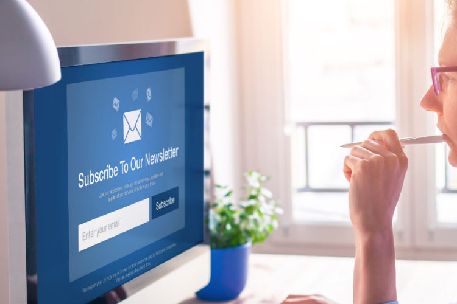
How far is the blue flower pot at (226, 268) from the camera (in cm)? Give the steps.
Endpoints: (249, 242), (198, 299)
Physical span: about 20.1 cm
Span in the image = sqrt((249 - 198)^2 + (299 - 242)^2) = 76 px
Focal length: about 660 px
Depth = focal length * physical span / span in the image = 660 * 20.1 / 76 = 174.6 cm
